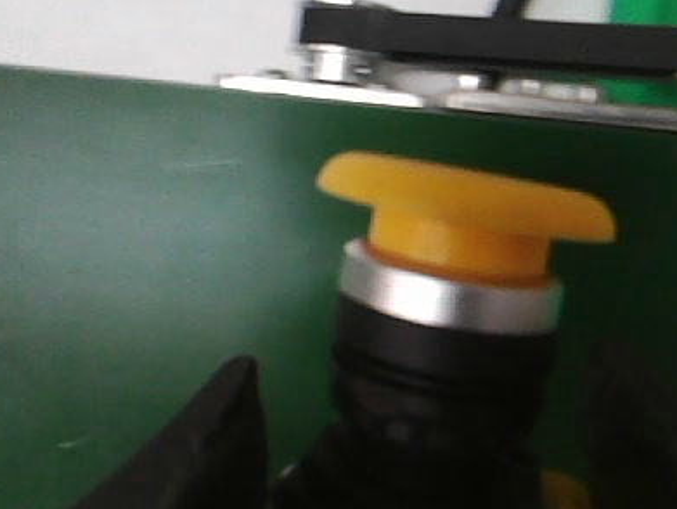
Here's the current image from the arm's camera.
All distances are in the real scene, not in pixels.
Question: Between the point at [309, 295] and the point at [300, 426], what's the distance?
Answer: 9.7 cm

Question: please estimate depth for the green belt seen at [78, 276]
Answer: 19.2 cm

